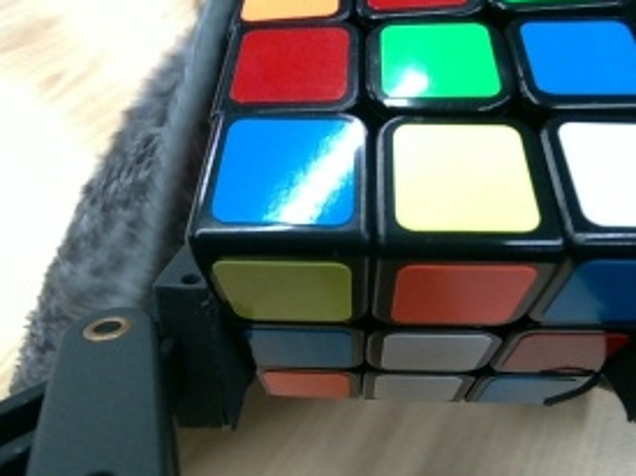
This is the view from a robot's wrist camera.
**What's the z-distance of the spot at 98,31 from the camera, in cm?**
33.3 cm.

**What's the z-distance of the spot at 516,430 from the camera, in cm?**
14.9 cm.

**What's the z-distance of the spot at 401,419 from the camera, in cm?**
15.4 cm.

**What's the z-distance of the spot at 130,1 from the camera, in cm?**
36.1 cm.

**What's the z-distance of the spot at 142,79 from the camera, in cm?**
29.1 cm.

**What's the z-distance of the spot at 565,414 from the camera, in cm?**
15.0 cm.

